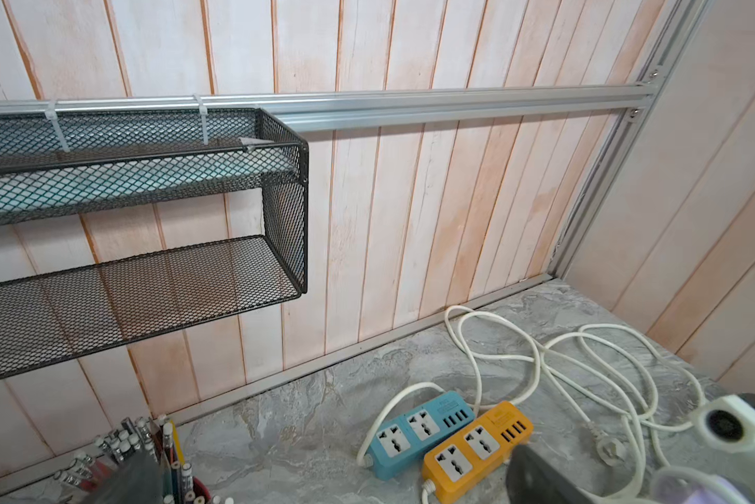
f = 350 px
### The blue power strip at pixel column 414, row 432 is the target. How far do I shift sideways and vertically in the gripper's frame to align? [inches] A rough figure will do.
4 in to the right, 12 in down

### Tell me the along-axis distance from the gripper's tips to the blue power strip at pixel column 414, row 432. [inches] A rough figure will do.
10 in

